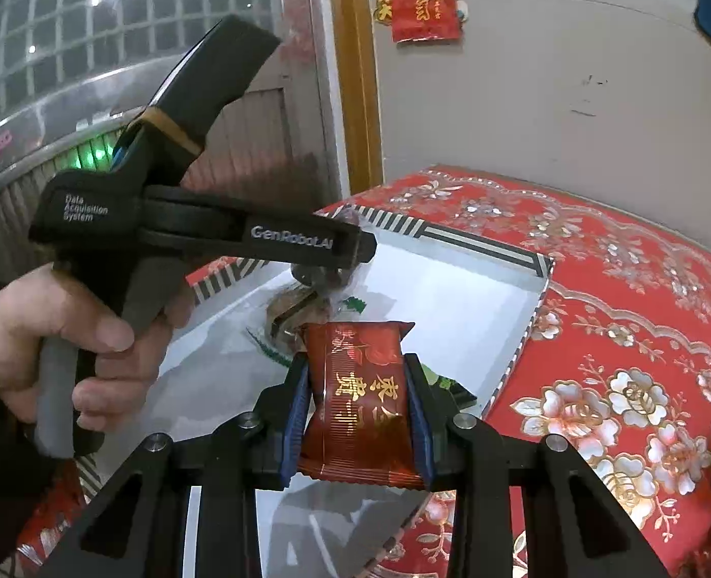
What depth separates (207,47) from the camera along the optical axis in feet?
0.26

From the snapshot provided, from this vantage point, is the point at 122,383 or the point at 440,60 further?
the point at 440,60

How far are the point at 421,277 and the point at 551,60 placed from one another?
498 millimetres

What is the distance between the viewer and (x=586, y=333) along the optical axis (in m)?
0.20

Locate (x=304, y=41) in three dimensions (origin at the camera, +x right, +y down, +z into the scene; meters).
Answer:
(-0.105, -0.510, 0.494)

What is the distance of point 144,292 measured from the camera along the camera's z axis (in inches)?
3.66

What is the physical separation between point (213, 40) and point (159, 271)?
87mm

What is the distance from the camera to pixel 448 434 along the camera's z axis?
7.4cm

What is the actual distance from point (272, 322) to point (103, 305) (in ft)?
0.43

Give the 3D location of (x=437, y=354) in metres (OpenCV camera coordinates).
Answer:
(0.054, 0.044, 0.200)

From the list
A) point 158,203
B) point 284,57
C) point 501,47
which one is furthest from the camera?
point 284,57

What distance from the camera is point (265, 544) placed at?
10.7cm

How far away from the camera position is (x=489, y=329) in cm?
21.2

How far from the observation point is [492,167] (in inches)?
22.13

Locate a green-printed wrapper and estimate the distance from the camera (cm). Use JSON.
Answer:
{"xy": [352, 306], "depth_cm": 22.7}

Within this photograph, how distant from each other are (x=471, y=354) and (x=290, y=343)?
0.12 m

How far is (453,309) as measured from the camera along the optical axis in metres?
0.23

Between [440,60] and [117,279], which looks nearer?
[117,279]
